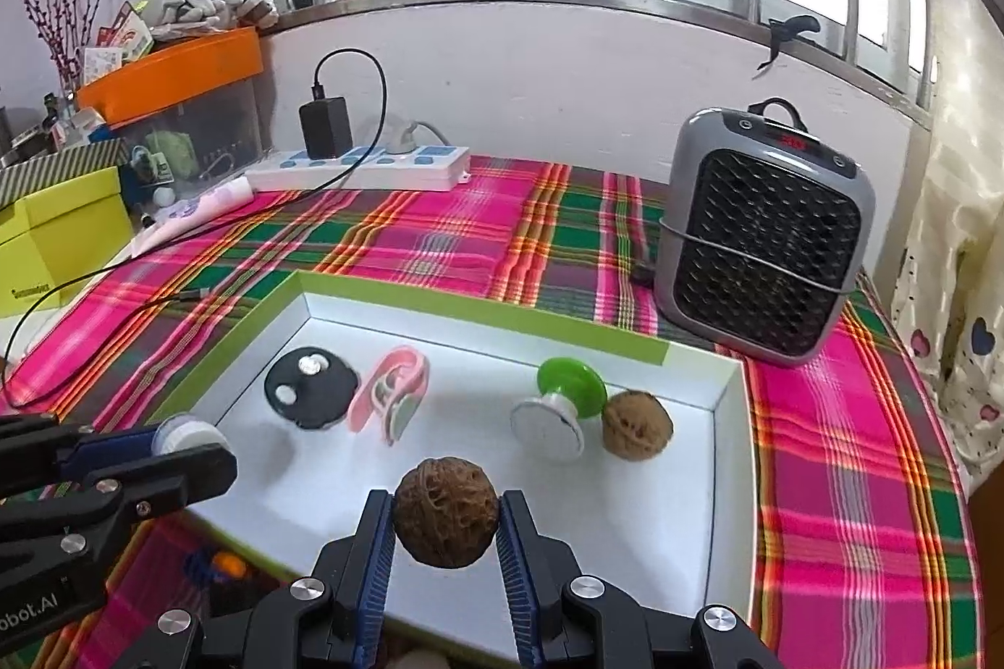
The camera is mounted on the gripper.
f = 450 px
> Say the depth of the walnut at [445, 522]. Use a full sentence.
The range from the camera to the walnut at [445, 522] is 10.7 cm.
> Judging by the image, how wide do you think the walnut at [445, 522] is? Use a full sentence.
To grasp the walnut at [445, 522], the gripper must open about 2.8 cm.
